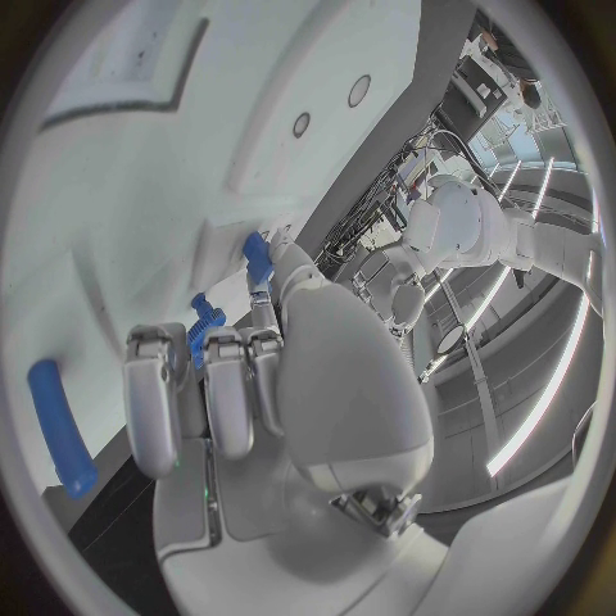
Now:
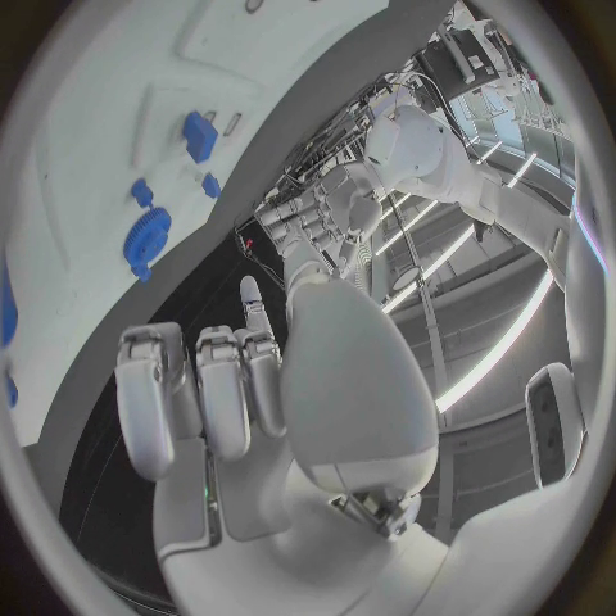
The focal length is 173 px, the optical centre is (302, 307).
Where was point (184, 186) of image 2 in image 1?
[238, 288]
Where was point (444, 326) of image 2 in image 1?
[493, 377]
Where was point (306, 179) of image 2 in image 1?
[344, 252]
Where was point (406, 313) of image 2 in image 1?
[451, 370]
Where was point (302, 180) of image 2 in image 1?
[340, 254]
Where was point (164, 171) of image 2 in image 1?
[222, 282]
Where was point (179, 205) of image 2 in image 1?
[232, 302]
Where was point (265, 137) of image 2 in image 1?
[308, 229]
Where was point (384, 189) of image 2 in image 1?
[425, 273]
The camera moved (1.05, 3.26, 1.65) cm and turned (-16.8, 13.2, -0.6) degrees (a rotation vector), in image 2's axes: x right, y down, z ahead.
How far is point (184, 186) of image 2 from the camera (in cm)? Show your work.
Match in image 1: (238, 288)
Lens distortion: too large to triangulate
Estimated depth: about 14.5 cm
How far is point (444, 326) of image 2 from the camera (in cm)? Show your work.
Match in image 1: (493, 377)
Lens distortion: too large to triangulate
Estimated depth: about 250.4 cm
